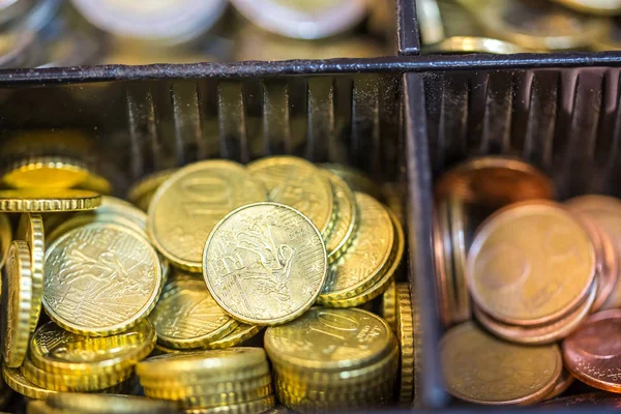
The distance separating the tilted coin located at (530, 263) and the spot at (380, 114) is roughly 3.5 cm.
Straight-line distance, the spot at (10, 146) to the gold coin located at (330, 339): 6.2 cm.
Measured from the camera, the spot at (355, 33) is 20.8 cm away.
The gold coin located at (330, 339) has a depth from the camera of 15.7 cm.
